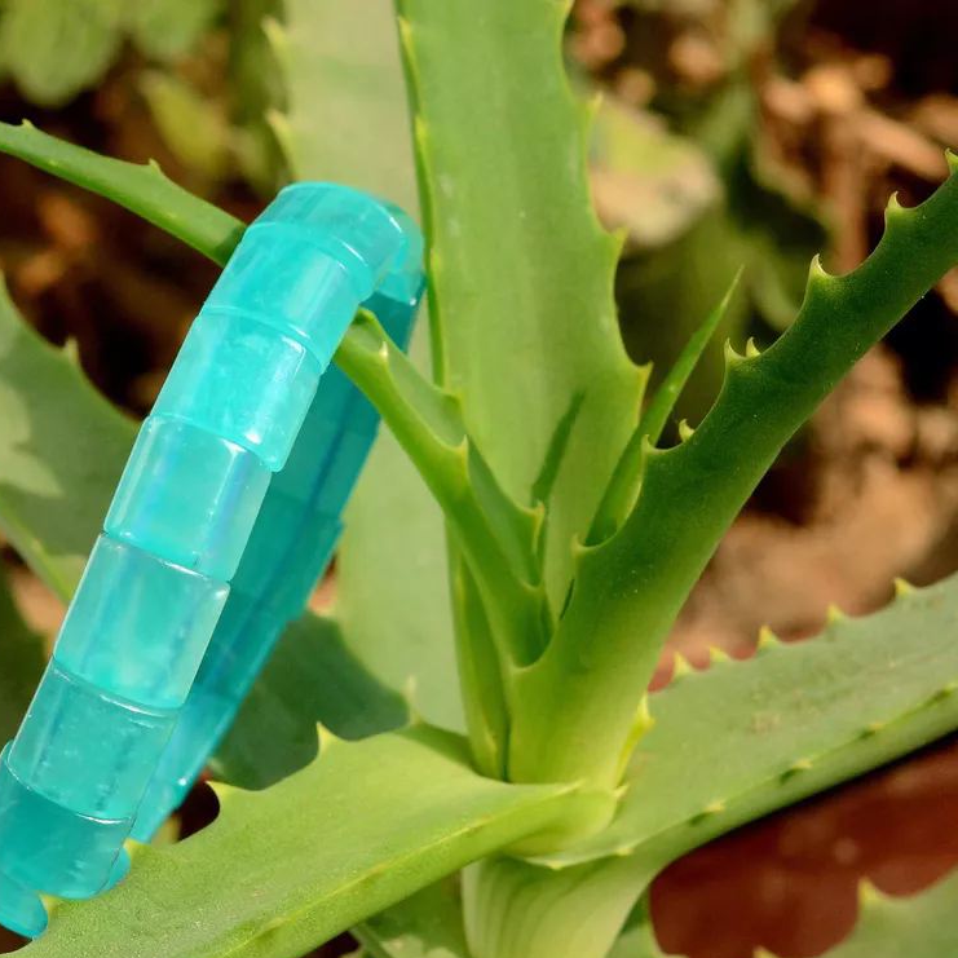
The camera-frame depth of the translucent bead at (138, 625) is 16 centimetres.
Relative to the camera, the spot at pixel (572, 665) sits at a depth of 18 centimetres.
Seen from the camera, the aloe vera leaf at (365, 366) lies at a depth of 17 centimetres.
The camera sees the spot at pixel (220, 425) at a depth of 16 centimetres.
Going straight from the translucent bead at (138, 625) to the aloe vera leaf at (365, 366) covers 3 centimetres.
